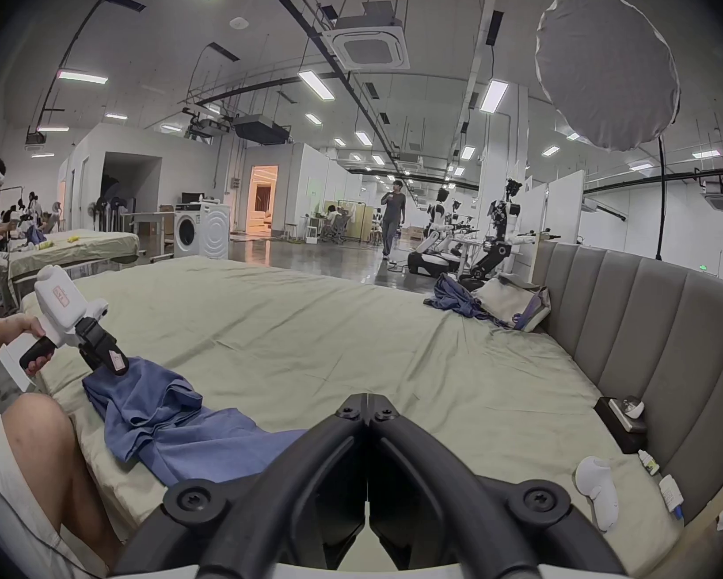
Question: Would the surface at (179, 178) be more than 36 feet from the camera in this shot?
Answer: No.

Question: how far away is the surface at (470, 81) from the camera in this shot
A rough figure will do.
Answer: About 12 feet.

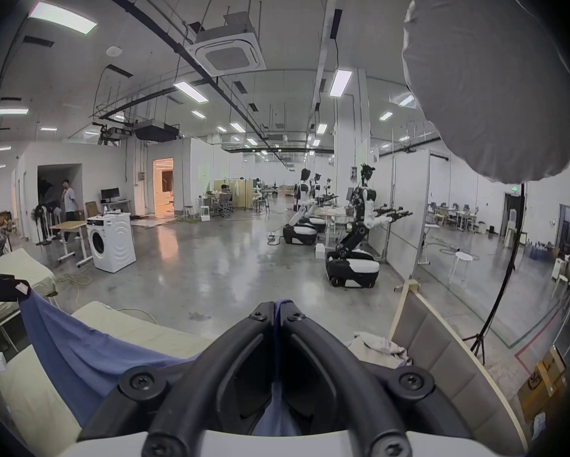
Question: Would the surface at (229, 258) be more than 16 feet from the camera in this shot?
Answer: No.

Question: how far away is the surface at (312, 75) from the camera in this shot
A rough figure will do.
Answer: About 16 feet.

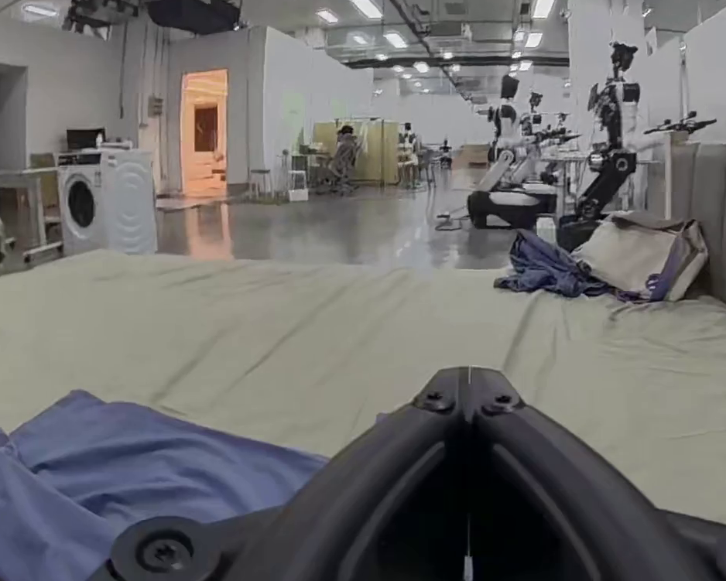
Question: Would the surface at (325, 372) be more than 3 feet from the camera in this shot?
Answer: No.

Question: how far away is the surface at (659, 499) from the camera in this shot
A rough figure will do.
Answer: About 1 foot.

